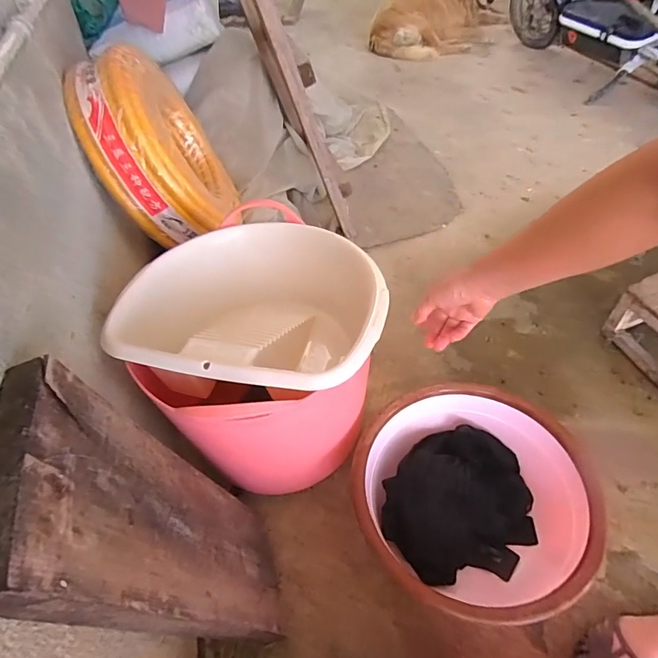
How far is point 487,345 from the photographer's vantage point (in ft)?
3.856

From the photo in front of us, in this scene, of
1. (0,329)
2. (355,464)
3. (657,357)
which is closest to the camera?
(0,329)

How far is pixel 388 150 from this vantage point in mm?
1849

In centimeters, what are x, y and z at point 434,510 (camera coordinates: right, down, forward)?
(19.5, 33.8, 82.8)

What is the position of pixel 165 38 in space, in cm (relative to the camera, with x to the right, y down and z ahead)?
(-46.8, -83.0, 127.4)

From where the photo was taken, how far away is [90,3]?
1.259 m

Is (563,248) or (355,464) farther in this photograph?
(355,464)

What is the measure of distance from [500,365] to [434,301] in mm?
649

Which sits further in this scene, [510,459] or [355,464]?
[510,459]

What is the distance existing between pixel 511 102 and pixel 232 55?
1.344 metres

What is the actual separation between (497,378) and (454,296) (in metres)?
0.633

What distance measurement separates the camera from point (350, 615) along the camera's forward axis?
0.782 m

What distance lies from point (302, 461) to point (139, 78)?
920 mm

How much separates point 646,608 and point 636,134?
181.8 centimetres

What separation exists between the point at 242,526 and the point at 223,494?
0.070 meters

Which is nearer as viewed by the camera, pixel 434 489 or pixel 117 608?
pixel 117 608

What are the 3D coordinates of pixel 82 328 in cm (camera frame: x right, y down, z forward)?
(-39.2, -0.1, 70.8)

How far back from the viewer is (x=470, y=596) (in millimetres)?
776

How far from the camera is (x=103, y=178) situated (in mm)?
969

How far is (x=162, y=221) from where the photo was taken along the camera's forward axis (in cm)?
101.4

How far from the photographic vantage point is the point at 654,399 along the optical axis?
3.311 feet

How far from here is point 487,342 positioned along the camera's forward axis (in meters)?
1.180

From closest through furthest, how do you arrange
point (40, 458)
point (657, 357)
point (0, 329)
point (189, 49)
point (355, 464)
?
1. point (40, 458)
2. point (0, 329)
3. point (355, 464)
4. point (657, 357)
5. point (189, 49)
